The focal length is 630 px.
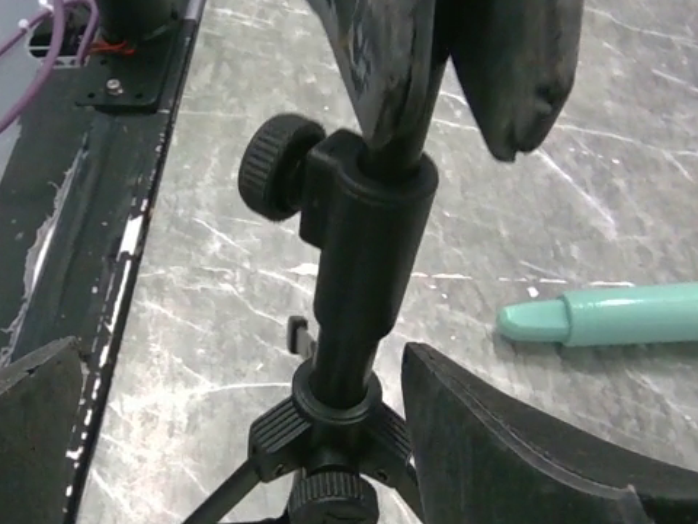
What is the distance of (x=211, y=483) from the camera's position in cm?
33.7

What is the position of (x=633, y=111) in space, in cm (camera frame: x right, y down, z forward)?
(20.5, -11.0, 49.6)

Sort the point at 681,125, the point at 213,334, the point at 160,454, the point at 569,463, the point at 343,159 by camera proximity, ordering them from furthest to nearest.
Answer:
1. the point at 681,125
2. the point at 213,334
3. the point at 160,454
4. the point at 343,159
5. the point at 569,463

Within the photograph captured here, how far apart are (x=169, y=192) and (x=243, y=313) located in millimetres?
118

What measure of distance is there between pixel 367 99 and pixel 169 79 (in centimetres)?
46.1

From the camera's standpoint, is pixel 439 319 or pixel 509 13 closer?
pixel 509 13

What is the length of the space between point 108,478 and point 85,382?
6.2cm

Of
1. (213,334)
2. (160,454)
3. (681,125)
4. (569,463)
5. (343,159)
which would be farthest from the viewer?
(681,125)

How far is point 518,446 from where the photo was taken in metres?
0.088

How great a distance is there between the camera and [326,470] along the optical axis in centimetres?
16.4

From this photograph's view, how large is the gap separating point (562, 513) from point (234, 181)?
0.410 meters

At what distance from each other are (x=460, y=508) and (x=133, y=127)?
1.461ft

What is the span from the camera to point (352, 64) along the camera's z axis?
0.096 metres

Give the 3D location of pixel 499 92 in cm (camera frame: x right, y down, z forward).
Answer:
(1.9, -2.1, 8.4)

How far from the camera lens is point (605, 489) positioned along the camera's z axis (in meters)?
0.068

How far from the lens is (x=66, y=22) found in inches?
21.14

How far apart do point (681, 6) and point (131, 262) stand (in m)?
0.490

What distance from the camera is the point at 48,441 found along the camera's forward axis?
0.384 feet

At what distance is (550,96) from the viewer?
0.263 ft

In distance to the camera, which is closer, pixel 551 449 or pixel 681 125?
pixel 551 449

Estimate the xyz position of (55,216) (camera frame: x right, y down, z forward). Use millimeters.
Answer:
(-210, -33, 429)

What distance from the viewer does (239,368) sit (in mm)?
375

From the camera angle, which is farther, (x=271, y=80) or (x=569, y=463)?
(x=271, y=80)
